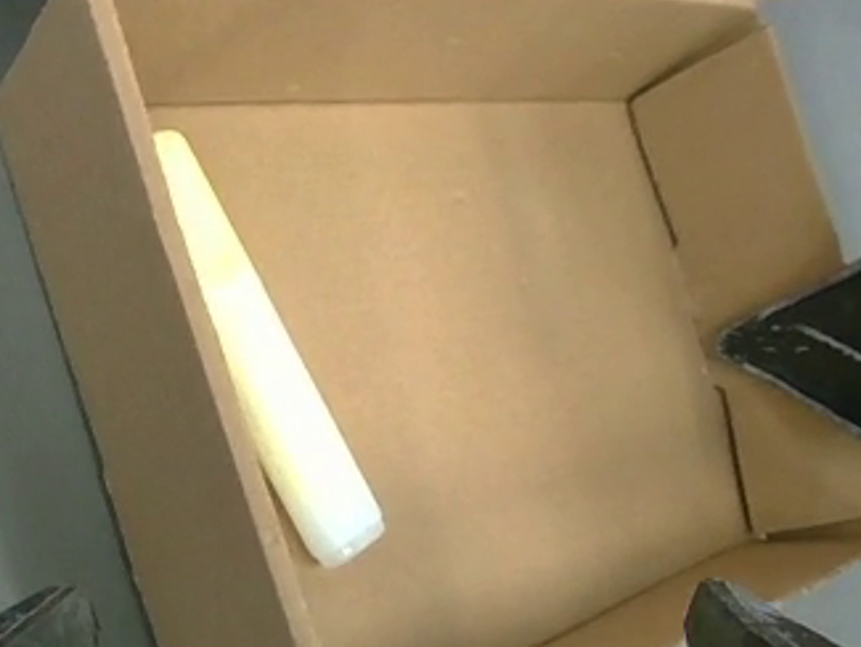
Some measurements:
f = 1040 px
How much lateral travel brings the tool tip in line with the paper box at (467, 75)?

Right by 2.4 centimetres

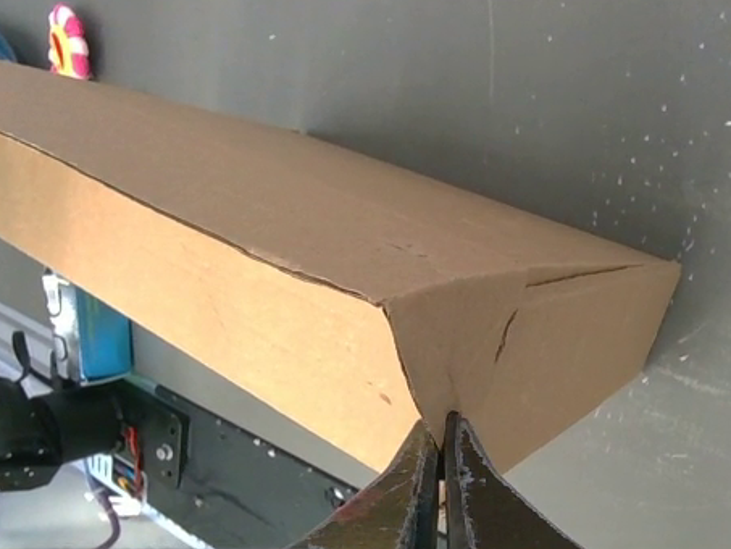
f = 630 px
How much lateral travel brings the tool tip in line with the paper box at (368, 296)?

Left by 1.6 centimetres

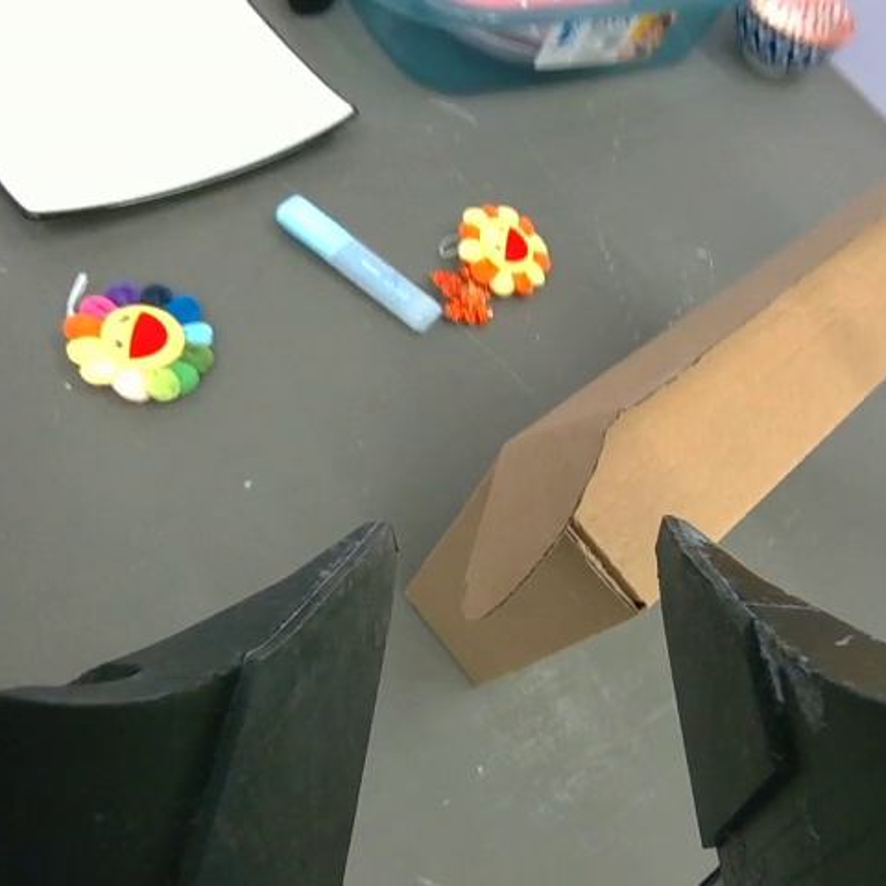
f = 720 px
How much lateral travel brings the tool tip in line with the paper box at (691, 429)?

Right by 5.4 centimetres

